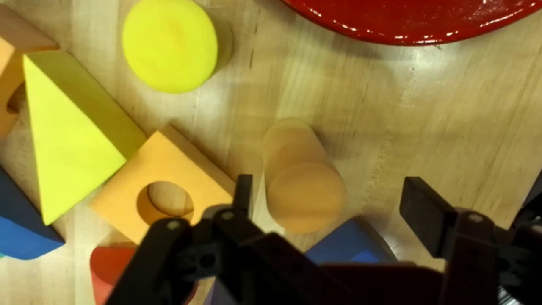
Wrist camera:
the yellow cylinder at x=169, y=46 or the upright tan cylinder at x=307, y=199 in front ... The yellow cylinder
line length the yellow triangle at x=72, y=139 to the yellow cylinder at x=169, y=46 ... 0.093m
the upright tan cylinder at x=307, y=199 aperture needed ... 0.035m
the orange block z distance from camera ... 0.196m
